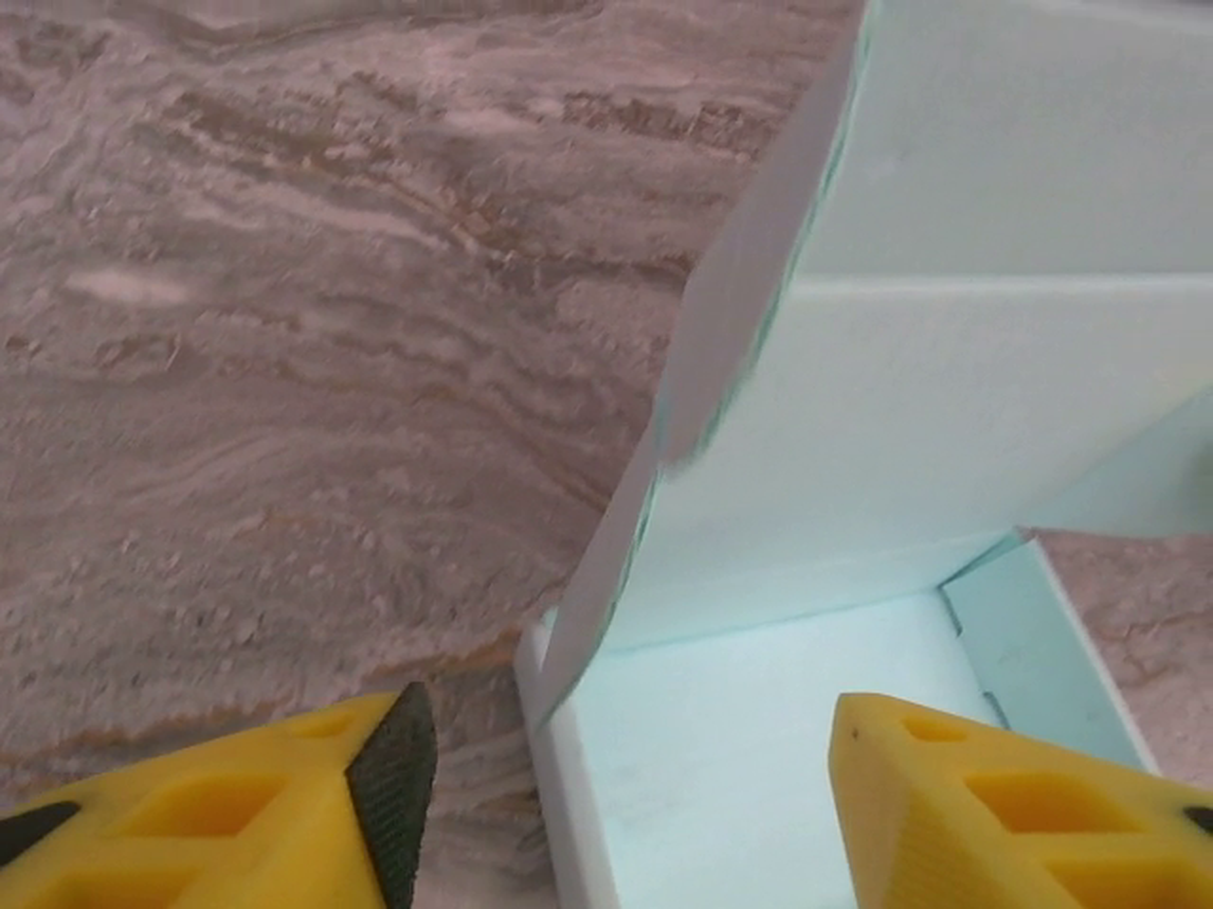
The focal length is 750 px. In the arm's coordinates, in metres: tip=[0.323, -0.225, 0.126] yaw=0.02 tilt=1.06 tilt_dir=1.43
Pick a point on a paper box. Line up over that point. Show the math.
Paper box: at (941, 349)
Spot straight below the gripper: (506, 840)
Error right in the image: about 0.059 m
Error up in the image: about 0.071 m
Image right, in the arm's axes = (cos(yaw), sin(yaw)) = (cos(0.02), sin(0.02)) = (1.000, 0.020)
Image up, in the arm's axes = (-sin(yaw), cos(yaw)) = (-0.020, 1.000)
Move = error right * image right + error up * image up = 0.059 * (1.000, 0.020) + 0.071 * (-0.020, 1.000) = (0.058, 0.072) m
Target = tip + move = (0.323, -0.225) + (0.058, 0.072) = (0.381, -0.153) m
Length of the move = sqrt(0.058^2 + 0.072^2) = 0.092 m
Lined up before moving (within 0.02 m)? 0.092 >= 0.02, so no
